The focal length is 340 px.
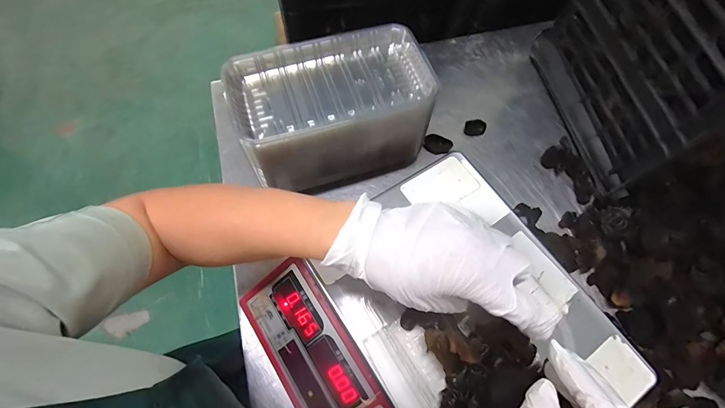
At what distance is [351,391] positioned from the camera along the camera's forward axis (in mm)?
340

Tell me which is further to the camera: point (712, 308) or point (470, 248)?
point (712, 308)

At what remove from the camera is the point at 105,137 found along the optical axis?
4.802ft

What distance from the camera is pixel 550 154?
525 mm

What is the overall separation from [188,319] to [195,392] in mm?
1016

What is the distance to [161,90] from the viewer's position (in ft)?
4.752

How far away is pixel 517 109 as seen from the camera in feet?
1.871

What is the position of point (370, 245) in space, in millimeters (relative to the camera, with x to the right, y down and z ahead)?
(6, 29, 243)

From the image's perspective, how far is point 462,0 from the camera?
0.632 metres

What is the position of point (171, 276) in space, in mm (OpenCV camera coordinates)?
(-583, 222, 1047)

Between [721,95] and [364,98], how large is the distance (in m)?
0.368

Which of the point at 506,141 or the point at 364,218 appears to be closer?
the point at 364,218

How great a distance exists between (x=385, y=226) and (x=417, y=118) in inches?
9.25

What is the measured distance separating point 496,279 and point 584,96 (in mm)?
426

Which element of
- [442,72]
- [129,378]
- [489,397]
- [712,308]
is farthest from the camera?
[442,72]

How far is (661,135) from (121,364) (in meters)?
0.581

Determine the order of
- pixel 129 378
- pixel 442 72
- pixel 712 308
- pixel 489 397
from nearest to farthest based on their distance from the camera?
pixel 129 378 < pixel 489 397 < pixel 712 308 < pixel 442 72

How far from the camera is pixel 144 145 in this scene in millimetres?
1446

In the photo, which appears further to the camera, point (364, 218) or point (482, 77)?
point (482, 77)

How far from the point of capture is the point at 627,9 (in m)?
0.431

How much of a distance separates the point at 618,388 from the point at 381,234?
27.6 cm

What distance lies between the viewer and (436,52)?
2.001 ft

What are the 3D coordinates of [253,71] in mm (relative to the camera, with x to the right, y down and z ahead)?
(-133, -162, 421)
